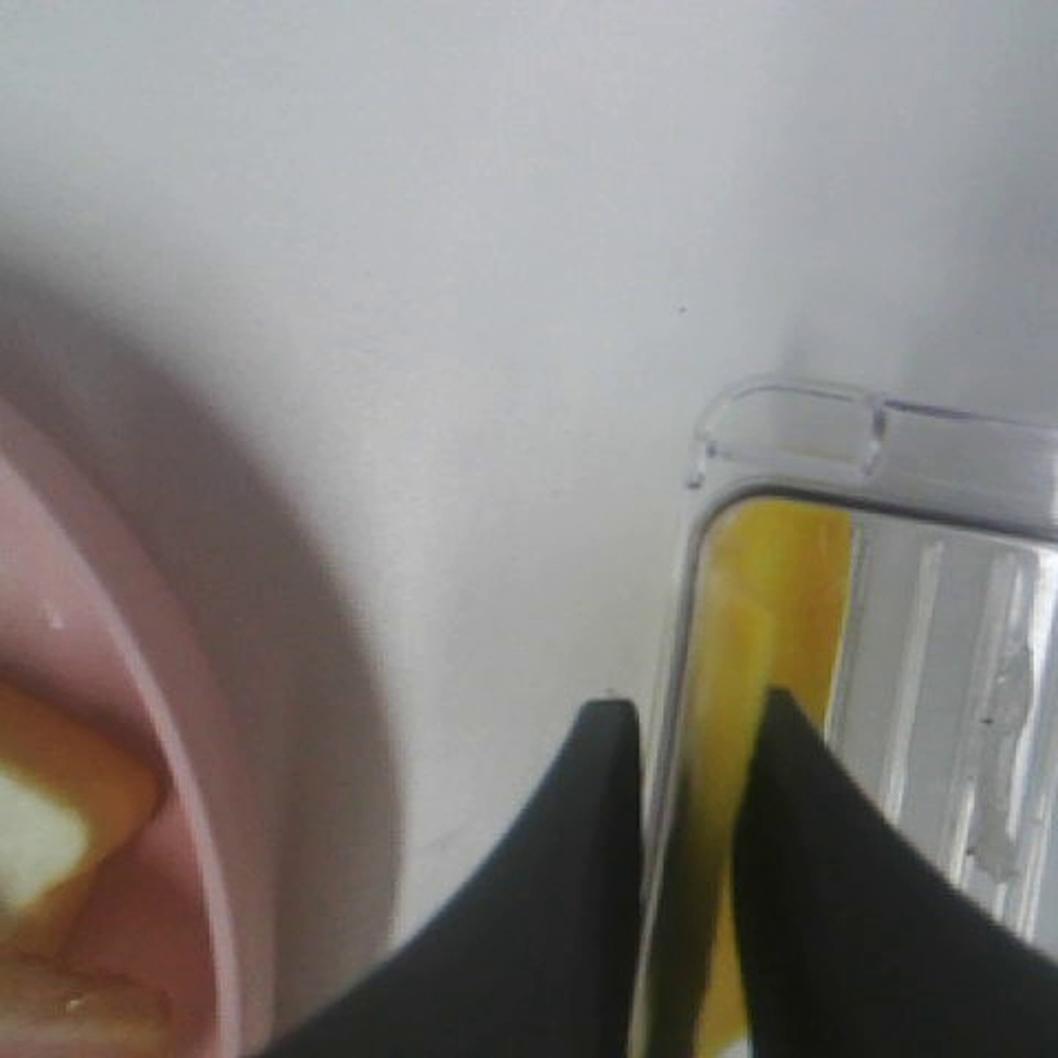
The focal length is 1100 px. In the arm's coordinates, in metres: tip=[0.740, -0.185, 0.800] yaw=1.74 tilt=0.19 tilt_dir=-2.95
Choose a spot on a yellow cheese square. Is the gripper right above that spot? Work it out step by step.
Yellow cheese square: pixel (785, 583)
Spot straight below the gripper: (663, 617)
Error right in the image ≈ 0.019 m
Error up in the image ≈ 0.007 m
Image right, in the arm's axes = (cos(yaw), sin(yaw)) = (cos(1.74), sin(1.74)) = (-0.168, 0.986)
Image up, in the arm's axes = (-sin(yaw), cos(yaw)) = (-0.986, -0.168)
Move = error right × image right + error up × image up = 0.019 × (-0.168, 0.986) + 0.007 × (-0.986, -0.168) = (-0.010, 0.018) m
New position = tip + move = (0.740, -0.185) + (-0.010, 0.018) = (0.730, -0.167) m
Length of the move = √((-0.010)² + 0.018²) = 0.021 m
Lined up (within 0.02 m)? 0.021 ≥ 0.02, so no
